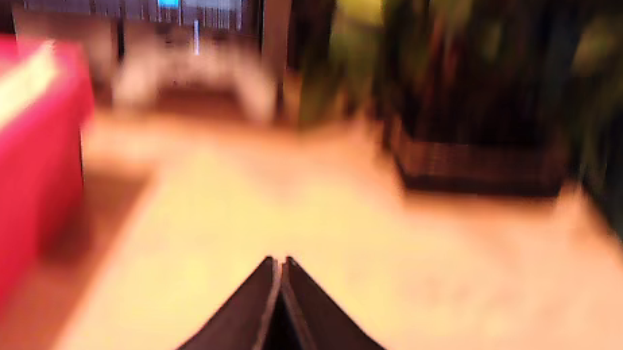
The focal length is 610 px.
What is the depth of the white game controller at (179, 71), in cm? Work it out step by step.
Actual size ≈ 14.5 cm
Opposite edges: (121, 65), (275, 83)
Size in pixels = √((275 − 121)² + (83 − 65)²) = 155 px
Distance from the camera = focal length × actual size ÷ size in pixels = 610 × 14.5 ÷ 155 = 57.1 cm
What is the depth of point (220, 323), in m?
0.099
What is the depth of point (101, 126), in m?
0.544
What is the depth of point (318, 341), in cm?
9.3
